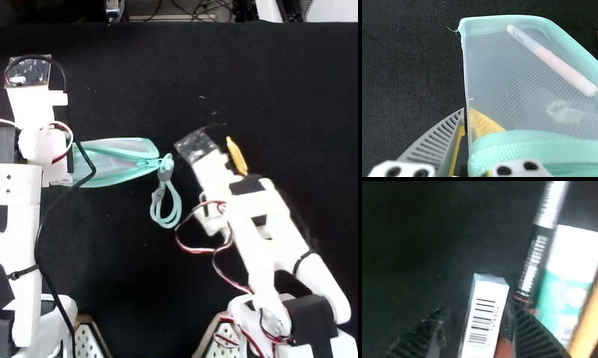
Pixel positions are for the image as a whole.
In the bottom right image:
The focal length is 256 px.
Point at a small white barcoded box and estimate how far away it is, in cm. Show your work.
Position in the image: (481, 333)
Edge pixels: (463, 332), (497, 338)
Span in pixels = sqrt((497 - 463)^2 + (338 - 332)^2) = 35 px
Physical span ≈ 1.7 cm
Distance from the camera = focal length * physical span / span in pixels = 256 * 1.7 / 35 = 12.4 cm
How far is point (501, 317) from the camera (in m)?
0.122
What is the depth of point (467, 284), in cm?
13.1
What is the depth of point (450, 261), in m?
0.126
